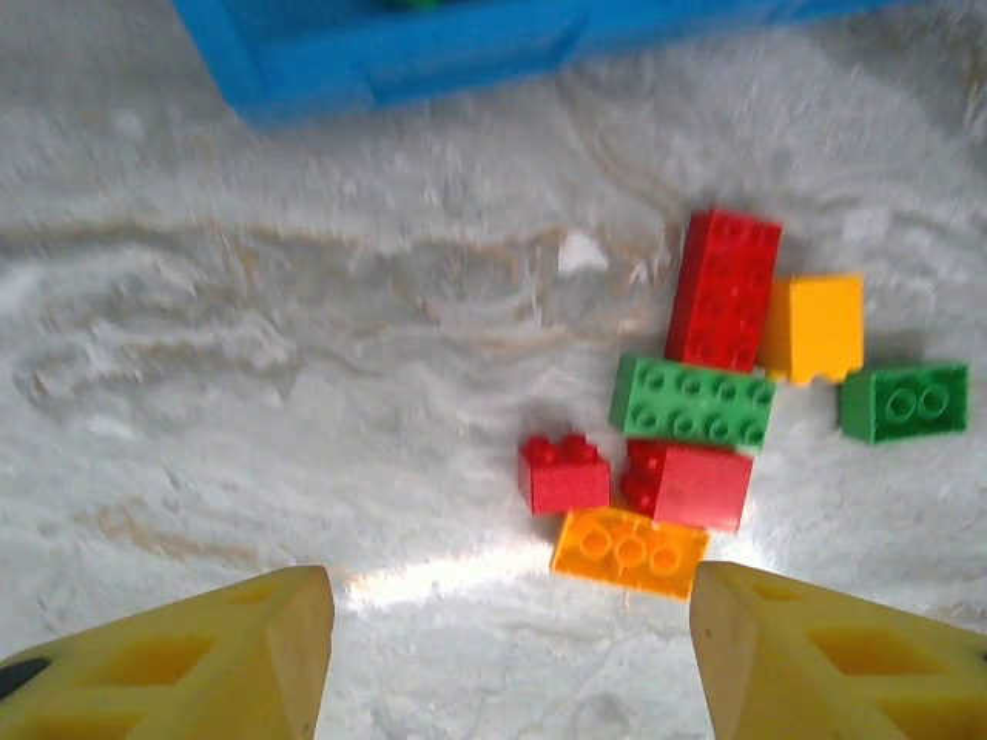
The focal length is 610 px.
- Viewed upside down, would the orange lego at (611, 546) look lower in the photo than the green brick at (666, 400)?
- No.
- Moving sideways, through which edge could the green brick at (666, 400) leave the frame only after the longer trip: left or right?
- Left.
